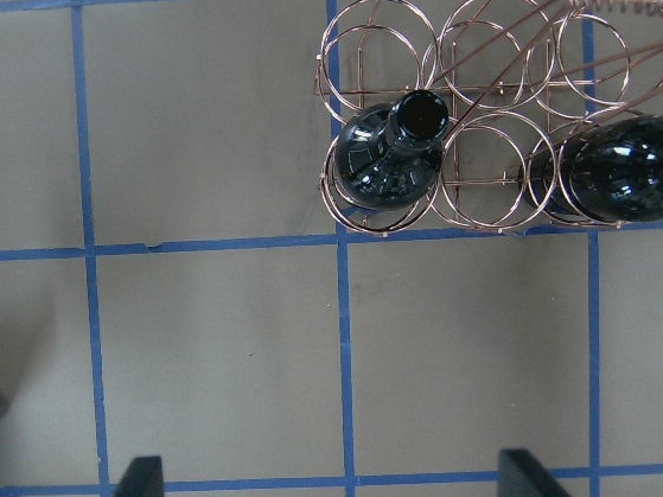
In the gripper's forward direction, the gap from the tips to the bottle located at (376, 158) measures 187 millimeters.
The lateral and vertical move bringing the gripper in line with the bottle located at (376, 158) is 43 millimeters to the right and 106 millimeters up.
